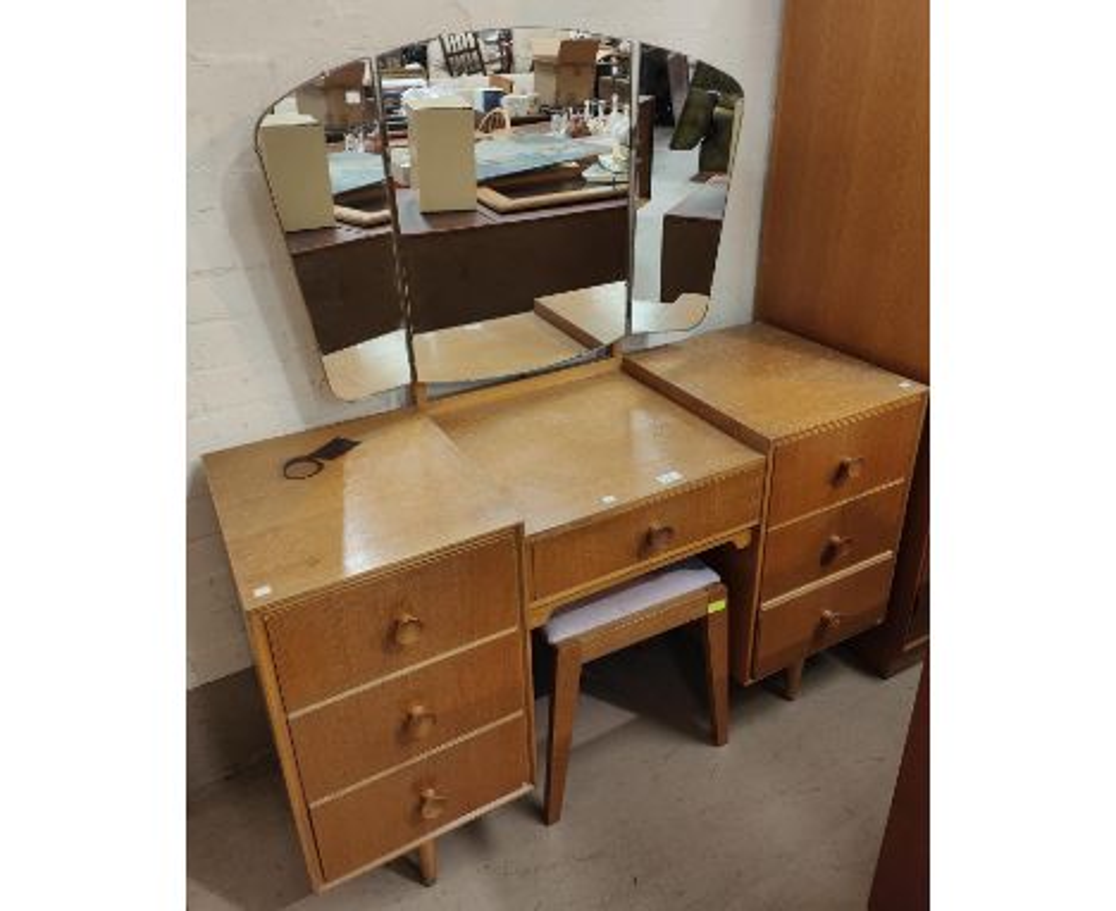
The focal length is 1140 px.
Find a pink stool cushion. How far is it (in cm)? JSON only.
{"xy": [628, 599], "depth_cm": 215.1}
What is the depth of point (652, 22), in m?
2.130
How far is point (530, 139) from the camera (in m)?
2.092
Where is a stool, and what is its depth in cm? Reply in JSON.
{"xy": [625, 630], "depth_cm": 213.2}
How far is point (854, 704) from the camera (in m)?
2.492
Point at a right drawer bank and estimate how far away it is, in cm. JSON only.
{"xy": [807, 480], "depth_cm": 215.4}
